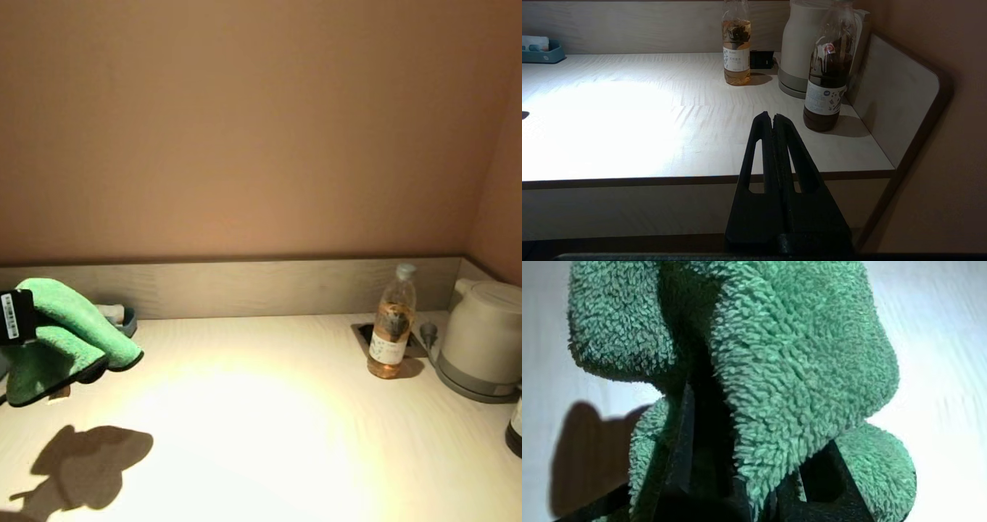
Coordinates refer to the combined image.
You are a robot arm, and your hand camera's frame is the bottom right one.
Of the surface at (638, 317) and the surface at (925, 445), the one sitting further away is the surface at (925, 445).
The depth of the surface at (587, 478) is 13.6 in.
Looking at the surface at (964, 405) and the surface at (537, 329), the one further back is the surface at (964, 405).
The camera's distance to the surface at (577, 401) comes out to 14.2 in.
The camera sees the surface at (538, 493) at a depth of 13.1 in.
